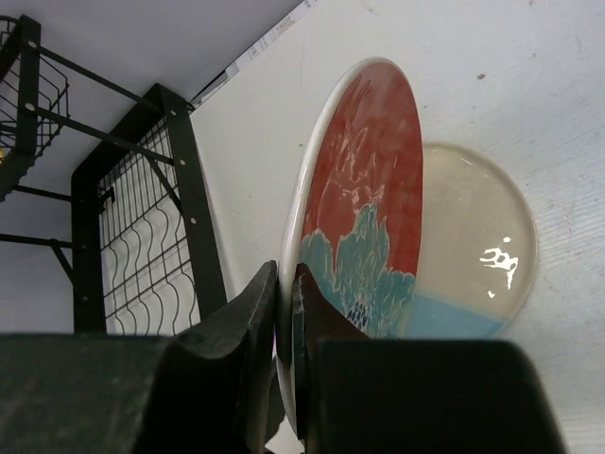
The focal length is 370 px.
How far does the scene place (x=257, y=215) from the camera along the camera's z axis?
0.484 metres

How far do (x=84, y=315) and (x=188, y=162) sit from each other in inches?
11.99

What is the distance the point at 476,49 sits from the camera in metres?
0.356

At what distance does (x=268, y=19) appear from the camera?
522 mm

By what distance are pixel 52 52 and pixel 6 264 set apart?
1.290 feet

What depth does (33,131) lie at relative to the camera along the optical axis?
365 mm

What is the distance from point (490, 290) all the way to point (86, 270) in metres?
0.612

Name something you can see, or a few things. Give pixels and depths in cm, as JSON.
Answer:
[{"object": "cream-blue plate", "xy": [473, 236], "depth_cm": 33.0}, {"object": "floral plate", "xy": [364, 189], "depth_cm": 20.7}]

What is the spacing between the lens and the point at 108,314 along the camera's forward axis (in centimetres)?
61.3

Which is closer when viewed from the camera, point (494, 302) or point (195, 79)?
point (494, 302)

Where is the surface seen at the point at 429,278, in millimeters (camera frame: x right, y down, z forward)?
(119, 43, 346)

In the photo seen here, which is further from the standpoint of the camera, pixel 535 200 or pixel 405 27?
pixel 405 27

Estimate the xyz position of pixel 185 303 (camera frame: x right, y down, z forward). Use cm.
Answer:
(-16.5, 9.9, 52.0)

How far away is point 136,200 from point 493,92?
0.552 metres

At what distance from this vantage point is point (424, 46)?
385mm

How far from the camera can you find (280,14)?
1.702 ft

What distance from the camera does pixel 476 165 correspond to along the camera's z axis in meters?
0.334
